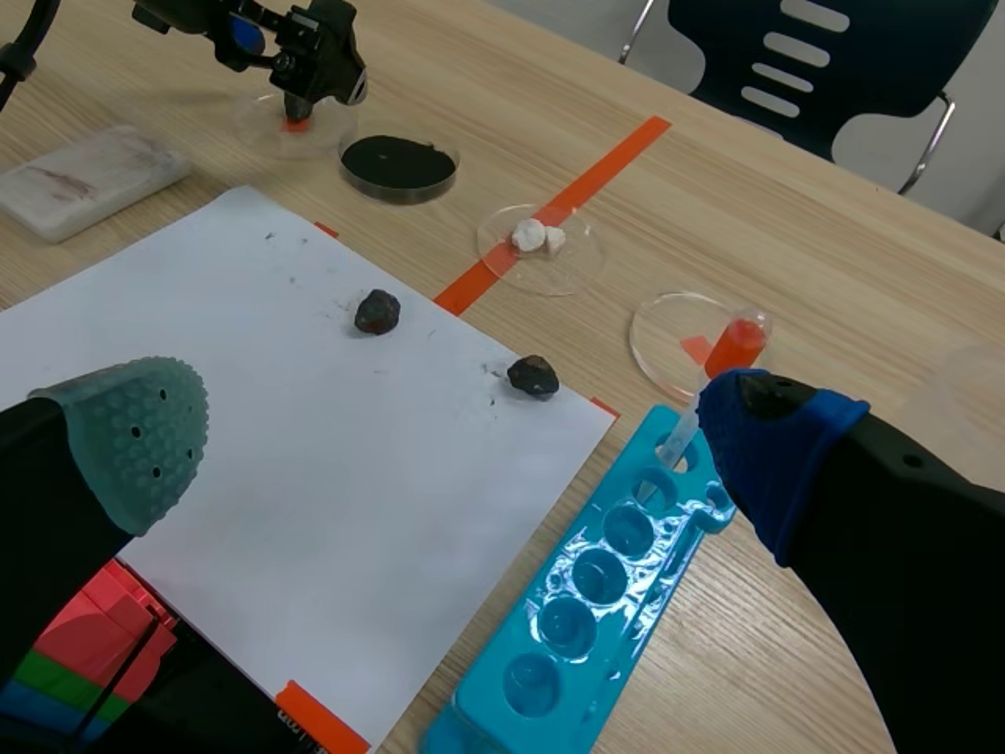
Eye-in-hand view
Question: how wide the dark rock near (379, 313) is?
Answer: 2.4 centimeters wide.

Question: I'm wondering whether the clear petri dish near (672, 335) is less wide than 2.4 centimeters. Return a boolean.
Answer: False

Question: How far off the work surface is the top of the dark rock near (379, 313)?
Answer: Its top is 1.6 centimeters up.

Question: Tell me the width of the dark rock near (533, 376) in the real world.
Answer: About 2.2 centimeters across.

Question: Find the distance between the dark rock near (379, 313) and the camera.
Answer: I'd say 35.7 centimeters.

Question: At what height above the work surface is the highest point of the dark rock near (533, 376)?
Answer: It reaches 1.8 centimeters.

